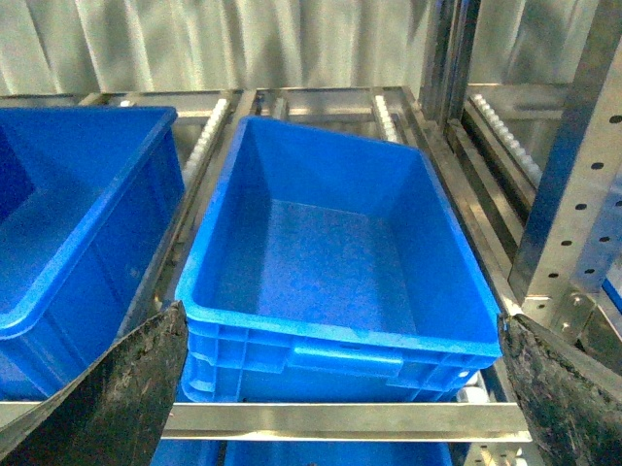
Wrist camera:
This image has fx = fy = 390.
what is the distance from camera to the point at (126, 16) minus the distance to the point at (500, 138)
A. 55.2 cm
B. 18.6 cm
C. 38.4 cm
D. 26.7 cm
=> B
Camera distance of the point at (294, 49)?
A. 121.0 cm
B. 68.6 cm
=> A
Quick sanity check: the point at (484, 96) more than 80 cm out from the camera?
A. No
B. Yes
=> B
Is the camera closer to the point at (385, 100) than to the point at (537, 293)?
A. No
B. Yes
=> A
